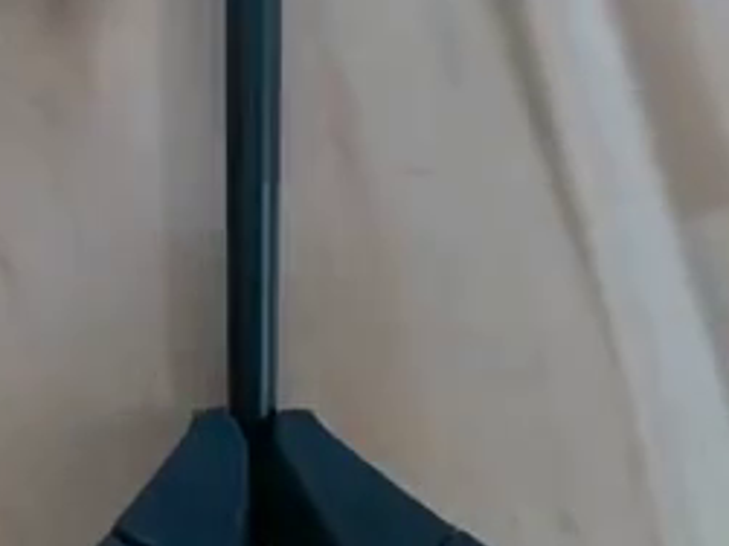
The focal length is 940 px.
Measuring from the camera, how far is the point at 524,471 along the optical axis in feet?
0.322

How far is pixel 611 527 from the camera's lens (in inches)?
3.89

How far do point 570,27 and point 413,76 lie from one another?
16mm

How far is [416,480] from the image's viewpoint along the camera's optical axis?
0.318 feet

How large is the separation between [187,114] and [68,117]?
0.041ft

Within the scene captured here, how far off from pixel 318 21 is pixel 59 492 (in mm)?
55

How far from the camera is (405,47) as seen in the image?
98 mm

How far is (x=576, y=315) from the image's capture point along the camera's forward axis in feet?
0.325

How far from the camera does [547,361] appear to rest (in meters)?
0.099

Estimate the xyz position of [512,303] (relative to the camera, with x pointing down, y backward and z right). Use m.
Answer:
(0.003, -0.098, 0.014)

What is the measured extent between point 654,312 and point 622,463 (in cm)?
1.5

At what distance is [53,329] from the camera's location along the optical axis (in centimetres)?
9.3

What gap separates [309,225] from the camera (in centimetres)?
9.6

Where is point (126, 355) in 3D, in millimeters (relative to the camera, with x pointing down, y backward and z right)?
(8, -94, -24)

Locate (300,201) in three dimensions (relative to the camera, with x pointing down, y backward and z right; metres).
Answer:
(-0.007, -0.096, -0.007)

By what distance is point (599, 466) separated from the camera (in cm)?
9.9

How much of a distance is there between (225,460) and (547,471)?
0.033m

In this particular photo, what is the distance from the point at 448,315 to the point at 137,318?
0.031 m
